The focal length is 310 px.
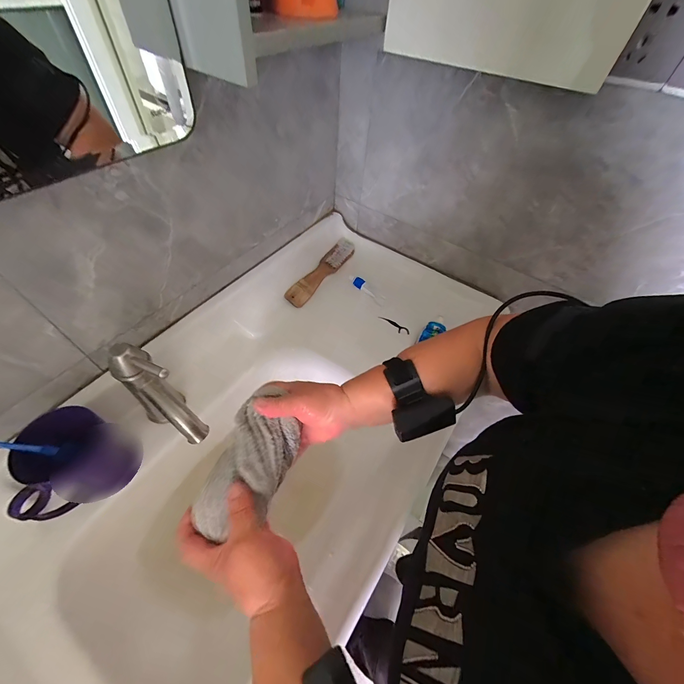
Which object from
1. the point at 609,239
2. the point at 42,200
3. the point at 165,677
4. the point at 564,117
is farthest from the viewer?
the point at 609,239

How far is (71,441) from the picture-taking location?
1.284ft

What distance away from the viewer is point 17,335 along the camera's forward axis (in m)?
0.346

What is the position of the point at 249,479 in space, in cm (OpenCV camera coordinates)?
(-9.5, 14.2, 31.8)

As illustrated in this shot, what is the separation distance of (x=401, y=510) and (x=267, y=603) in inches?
10.54

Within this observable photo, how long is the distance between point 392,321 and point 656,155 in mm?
443

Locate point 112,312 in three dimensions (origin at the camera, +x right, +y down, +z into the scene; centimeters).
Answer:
(-31.5, -4.0, 42.5)

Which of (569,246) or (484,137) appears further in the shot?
(569,246)

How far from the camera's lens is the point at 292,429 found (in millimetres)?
368

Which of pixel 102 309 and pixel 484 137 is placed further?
pixel 484 137

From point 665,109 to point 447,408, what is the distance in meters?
0.456

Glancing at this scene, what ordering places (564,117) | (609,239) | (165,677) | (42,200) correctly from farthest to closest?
1. (609,239)
2. (564,117)
3. (165,677)
4. (42,200)

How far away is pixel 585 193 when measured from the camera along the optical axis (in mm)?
471

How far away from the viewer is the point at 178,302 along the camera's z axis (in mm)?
500

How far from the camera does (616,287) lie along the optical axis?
521 millimetres

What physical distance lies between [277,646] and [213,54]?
52.0 centimetres

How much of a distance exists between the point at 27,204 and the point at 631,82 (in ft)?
2.239

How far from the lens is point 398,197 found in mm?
619

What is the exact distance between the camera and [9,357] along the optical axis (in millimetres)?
348

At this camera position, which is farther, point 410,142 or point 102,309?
point 410,142

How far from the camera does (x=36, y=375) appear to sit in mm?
379

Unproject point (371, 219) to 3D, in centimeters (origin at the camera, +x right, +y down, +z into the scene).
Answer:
(6.6, -27.3, 69.0)

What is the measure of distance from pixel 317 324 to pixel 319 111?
1.248 ft
